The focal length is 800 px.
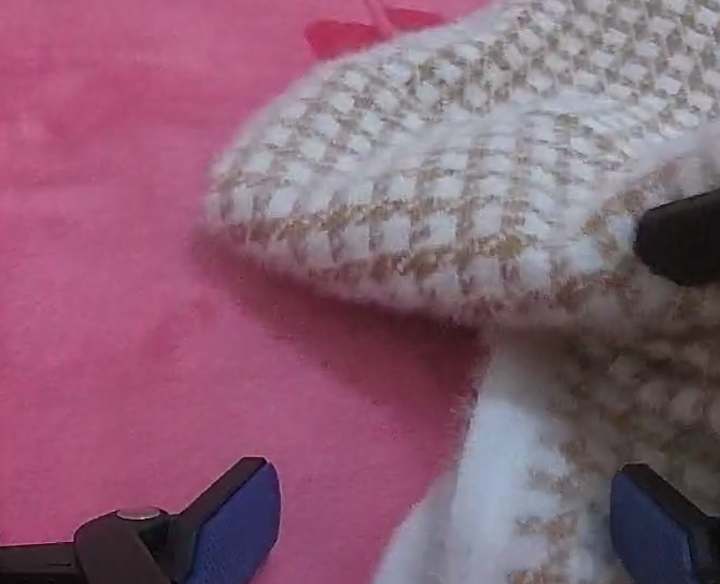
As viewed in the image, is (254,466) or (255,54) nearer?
(254,466)

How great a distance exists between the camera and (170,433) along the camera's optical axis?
16.8cm

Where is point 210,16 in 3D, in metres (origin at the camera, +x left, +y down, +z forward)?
(0.066, -0.118, 0.332)

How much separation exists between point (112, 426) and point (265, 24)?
22.5cm

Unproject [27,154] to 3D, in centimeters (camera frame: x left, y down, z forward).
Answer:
(10.1, -4.1, 22.8)

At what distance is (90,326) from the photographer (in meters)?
0.185

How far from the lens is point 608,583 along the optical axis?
12.5 cm

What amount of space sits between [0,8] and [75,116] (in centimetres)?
9.5

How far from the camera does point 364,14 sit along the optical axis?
378 millimetres

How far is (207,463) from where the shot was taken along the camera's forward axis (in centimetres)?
16.5

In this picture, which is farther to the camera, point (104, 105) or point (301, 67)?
point (301, 67)

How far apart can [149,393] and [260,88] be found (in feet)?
0.496

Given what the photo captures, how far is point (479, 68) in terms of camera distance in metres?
0.228

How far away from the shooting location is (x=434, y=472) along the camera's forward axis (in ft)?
0.579

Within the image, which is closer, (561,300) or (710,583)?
(710,583)

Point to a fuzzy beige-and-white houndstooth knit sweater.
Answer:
[495, 161]

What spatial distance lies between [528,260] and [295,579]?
7.6 centimetres

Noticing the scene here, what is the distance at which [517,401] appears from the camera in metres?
0.146
